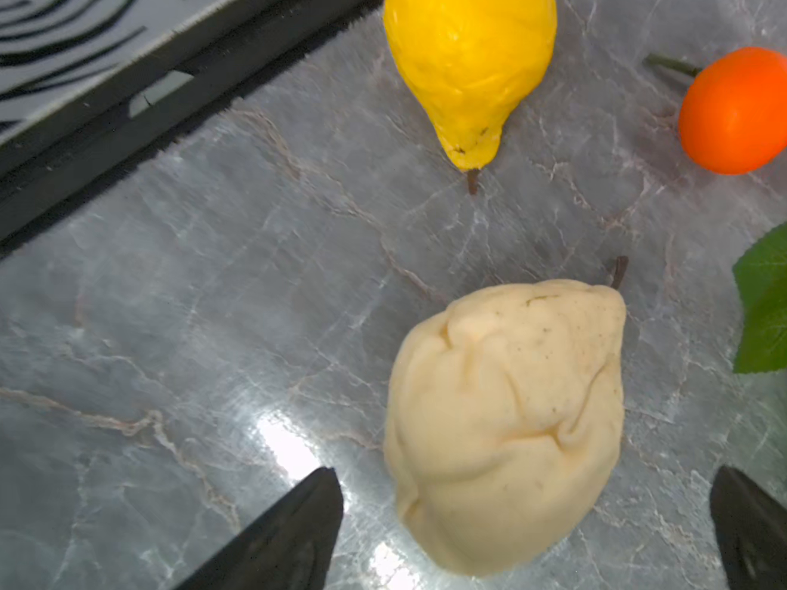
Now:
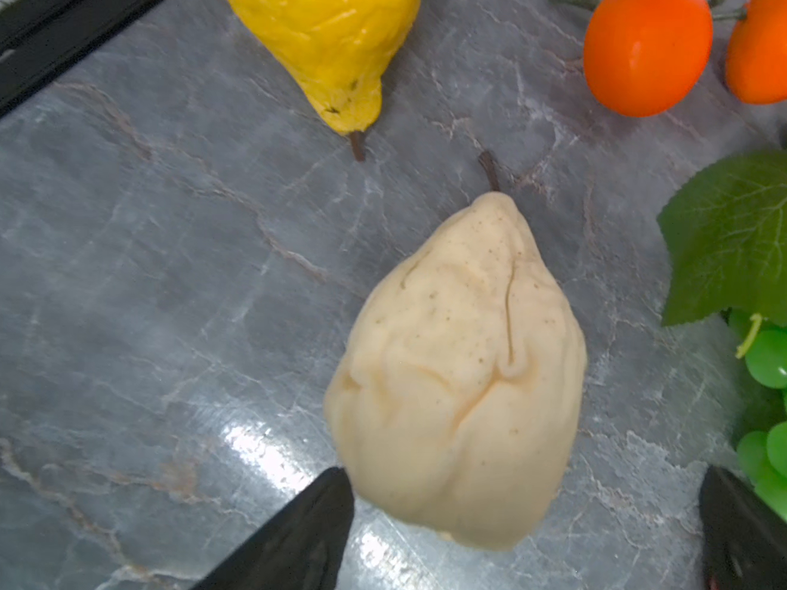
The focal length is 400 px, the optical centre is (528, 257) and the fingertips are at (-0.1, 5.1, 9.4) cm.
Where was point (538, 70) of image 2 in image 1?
[632, 124]
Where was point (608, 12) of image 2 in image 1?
[710, 82]
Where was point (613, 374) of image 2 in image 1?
[682, 414]
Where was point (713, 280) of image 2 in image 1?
out of view
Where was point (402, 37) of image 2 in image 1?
[528, 93]
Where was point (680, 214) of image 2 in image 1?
[754, 266]
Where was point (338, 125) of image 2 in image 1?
[460, 163]
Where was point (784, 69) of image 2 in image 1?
out of view
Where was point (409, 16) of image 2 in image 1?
[540, 77]
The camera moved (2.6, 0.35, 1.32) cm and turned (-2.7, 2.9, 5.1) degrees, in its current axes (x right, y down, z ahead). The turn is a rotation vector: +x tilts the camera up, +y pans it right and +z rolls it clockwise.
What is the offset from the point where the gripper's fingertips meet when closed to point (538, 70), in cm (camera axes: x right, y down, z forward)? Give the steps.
Match in image 1: (632, 124)
Lens distortion: small
With the camera's turn undone = (632, 124) rotated by (2.7, -2.9, -5.1) degrees = (599, 96)
Shift in x = 599 - 538 = 61 px
Pixels from centre = 599 - 528 = 71 px
Depth = (focal length · move right - pixels from centre · move ahead) / shift = (400 · 2.6 - 71 · 1.32) / 61 = (1040 - 93.72) / 61 = 946.28 / 61 = 15.5 cm
Right of the camera ≈ 0.4 cm
Down from the camera ≈ -6.8 cm
From the fingertips = (right, down, depth) - fingertips = (0.4, -6.8, 15.5) - (-0.1, 5.1, 9.4) = (0.5, -11.9, 6.1) cm
Is that point where the fingertips would close? no
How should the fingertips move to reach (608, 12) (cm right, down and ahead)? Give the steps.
Match in image 1: (710, 82)
Lens distortion: small
With the camera's turn undone = (710, 82) rotated by (2.7, -2.9, -5.1) degrees = (673, 48)
Shift in x = 673 - 608 = 65 px
Pixels from centre = 673 - 528 = 145 px
Depth = (focal length · move right - pixels from centre · move ahead) / shift = (400 · 2.6 - 145 · 1.32) / 65 = (1040 - 191.4) / 65 = 848.6 / 65 = 13.1 cm
Right of the camera ≈ 2.6 cm
Down from the camera ≈ -7.5 cm
From the fingertips = (right, down, depth) - fingertips = (2.6, -7.5, 13.1) - (-0.1, 5.1, 9.4) = (2.7, -12.6, 3.7) cm
Is that point where the fingertips would close? no
